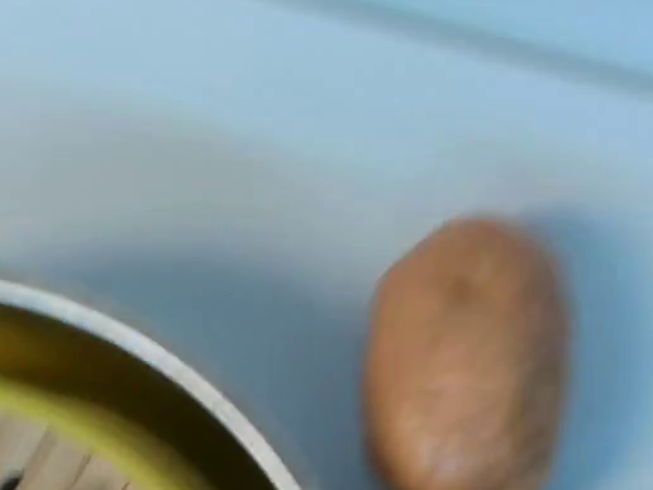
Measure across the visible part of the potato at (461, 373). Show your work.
True size ≈ 6.3 cm
Opposite edges: (366, 364), (565, 384)
Size in pixels = √((565 − 366)² + (384 − 364)²) = 200 px
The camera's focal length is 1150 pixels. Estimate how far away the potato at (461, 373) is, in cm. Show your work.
Distance = focal length × true size ÷ size in pixels = 1150 × 6.3 ÷ 200 = 36.2 cm
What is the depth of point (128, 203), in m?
0.41
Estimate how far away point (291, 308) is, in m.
0.40
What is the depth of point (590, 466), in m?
0.39
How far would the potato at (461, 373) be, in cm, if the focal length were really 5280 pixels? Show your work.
Distance = focal length × true size ÷ size in pixels = 5280 × 6.3 ÷ 200 = 166.3 cm
